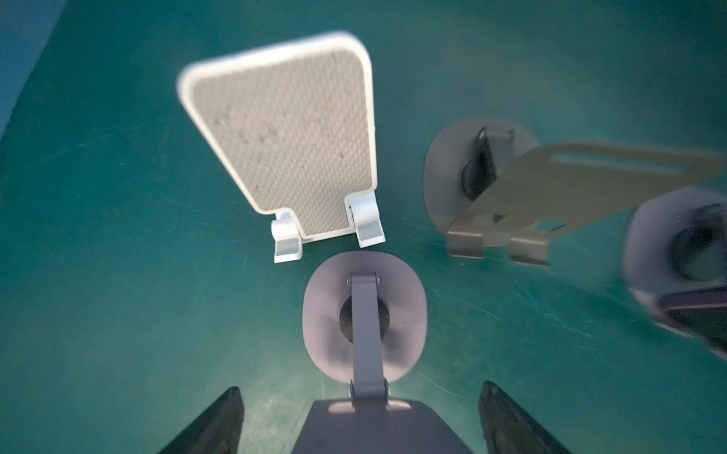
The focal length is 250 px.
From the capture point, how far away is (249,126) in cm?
9.5

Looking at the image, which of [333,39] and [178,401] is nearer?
[333,39]

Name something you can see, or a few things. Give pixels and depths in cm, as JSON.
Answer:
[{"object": "empty purple stand", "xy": [364, 314], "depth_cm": 14.3}, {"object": "white dimpled stand", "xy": [283, 141], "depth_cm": 10.2}, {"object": "tan metal stand", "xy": [551, 188], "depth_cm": 9.6}]

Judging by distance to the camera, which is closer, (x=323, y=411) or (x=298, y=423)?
(x=323, y=411)

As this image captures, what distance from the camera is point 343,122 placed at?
0.099 metres

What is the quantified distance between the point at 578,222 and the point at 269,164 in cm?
14.0

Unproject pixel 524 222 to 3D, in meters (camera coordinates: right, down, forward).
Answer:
(0.082, -0.013, 0.126)

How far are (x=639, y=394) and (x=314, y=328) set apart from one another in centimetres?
21.5

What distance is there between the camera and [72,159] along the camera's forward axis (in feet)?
0.588

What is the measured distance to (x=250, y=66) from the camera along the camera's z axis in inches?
3.18

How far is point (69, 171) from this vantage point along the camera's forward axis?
0.179m

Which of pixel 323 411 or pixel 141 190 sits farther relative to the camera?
pixel 141 190

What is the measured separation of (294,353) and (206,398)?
0.210 ft

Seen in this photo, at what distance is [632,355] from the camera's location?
0.165 metres

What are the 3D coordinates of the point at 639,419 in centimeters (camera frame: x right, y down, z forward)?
(18.2, 10.0, 16.3)

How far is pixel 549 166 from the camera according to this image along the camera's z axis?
0.085 m

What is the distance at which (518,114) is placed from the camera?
175 mm

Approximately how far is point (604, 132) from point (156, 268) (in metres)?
0.318
